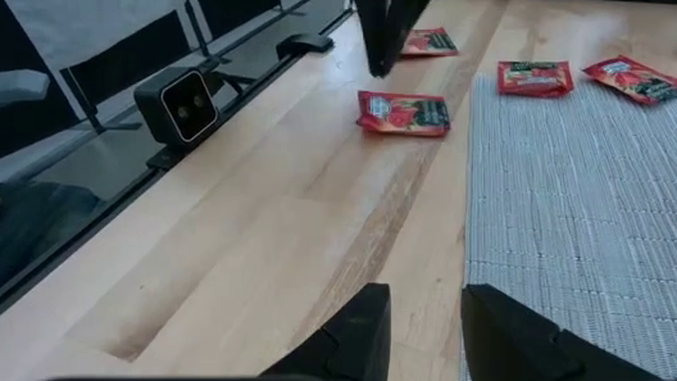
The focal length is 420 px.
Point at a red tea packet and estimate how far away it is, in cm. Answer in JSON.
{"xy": [646, 85], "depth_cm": 35.8}
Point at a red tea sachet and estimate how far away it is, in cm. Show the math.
Location: (527, 78)
Endpoints: (498, 79), (571, 79)
Size in the image = 571 - 498 = 73 px
True size ~ 6.4 cm
Distance = focal length * true size / size in the image = 420 * 6.4 / 73 = 36.8 cm
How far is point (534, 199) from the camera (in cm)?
27.3
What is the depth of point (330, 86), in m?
0.396
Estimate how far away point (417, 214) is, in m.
0.268
